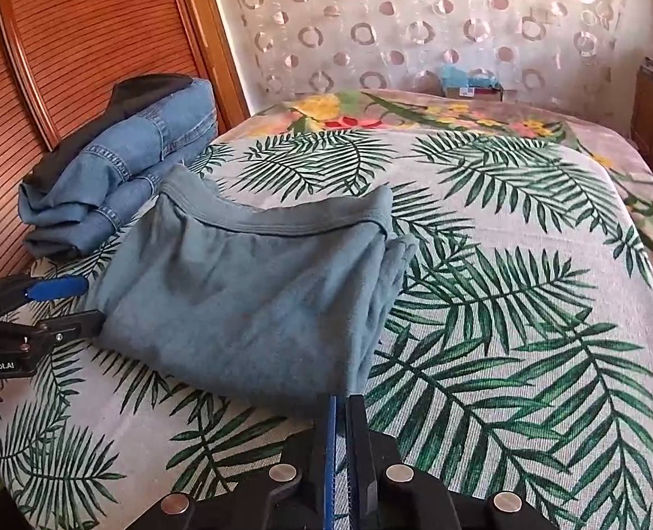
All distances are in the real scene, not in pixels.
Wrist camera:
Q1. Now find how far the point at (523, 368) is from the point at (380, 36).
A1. about 2009 mm

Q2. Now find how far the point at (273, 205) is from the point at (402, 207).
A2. about 105 mm

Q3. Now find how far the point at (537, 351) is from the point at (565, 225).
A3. about 116 mm

